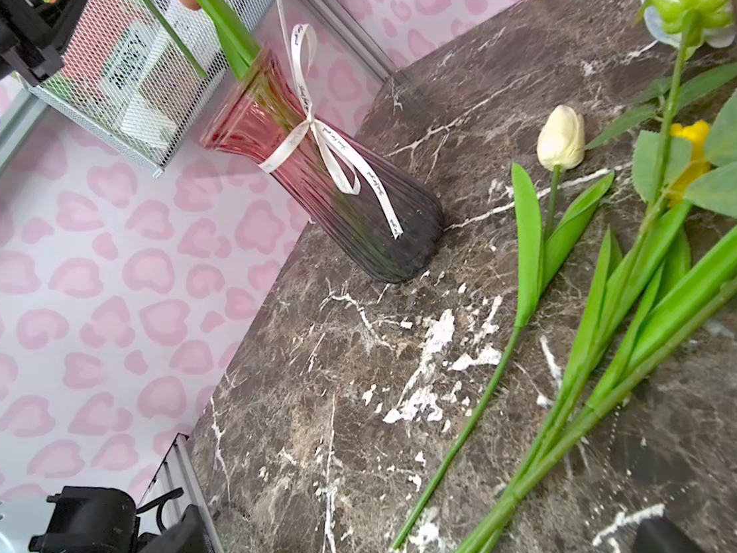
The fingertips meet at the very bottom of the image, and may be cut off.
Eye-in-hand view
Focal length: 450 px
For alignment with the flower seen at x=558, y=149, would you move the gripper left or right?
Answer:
Right.
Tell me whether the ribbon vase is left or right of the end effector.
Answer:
Left.
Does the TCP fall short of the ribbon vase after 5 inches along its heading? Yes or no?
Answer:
Yes.
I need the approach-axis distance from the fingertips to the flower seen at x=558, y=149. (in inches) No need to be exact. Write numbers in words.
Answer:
Eleven inches.
